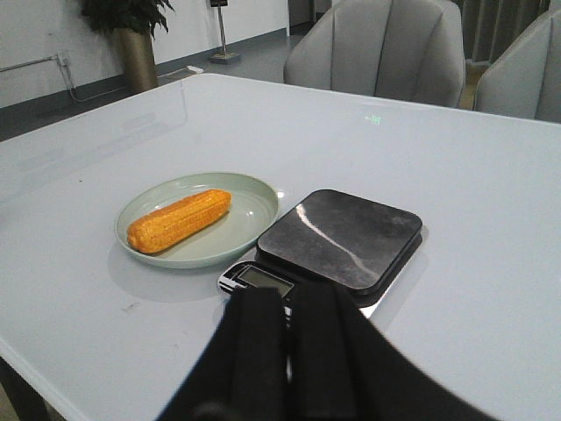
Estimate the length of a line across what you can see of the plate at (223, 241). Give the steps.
Real size ≈ 19.1 cm
Edges: (117, 236), (278, 204)
Apparent size = √((278 - 117)² + (236 - 204)²) = 164 px
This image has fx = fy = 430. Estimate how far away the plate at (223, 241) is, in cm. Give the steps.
Distance = focal length · real size / apparent size = 430 · 19.1 / 164 = 50.1 cm
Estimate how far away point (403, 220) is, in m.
0.46
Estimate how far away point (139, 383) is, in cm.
35.6
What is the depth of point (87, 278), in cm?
47.4
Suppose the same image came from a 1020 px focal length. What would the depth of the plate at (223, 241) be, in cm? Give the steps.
Distance = focal length · real size / apparent size = 1020 · 19.1 / 164 = 118.8 cm
